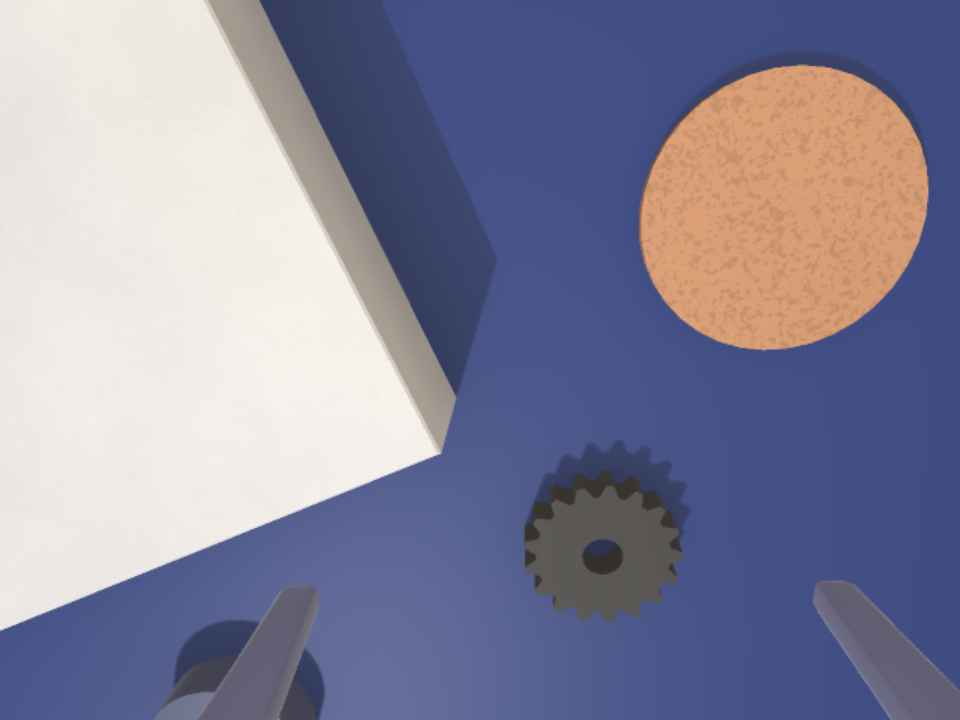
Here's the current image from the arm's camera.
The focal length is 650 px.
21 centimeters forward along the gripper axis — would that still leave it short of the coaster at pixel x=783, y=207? no
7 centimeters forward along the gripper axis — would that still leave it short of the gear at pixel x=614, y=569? yes
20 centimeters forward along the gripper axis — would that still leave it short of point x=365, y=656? no
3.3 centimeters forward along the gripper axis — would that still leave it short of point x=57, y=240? yes
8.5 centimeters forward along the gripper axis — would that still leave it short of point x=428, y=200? yes
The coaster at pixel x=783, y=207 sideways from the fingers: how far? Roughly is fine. Relative to the jaws, the side-to-side position of the coaster at pixel x=783, y=207 is 3 inches to the right.
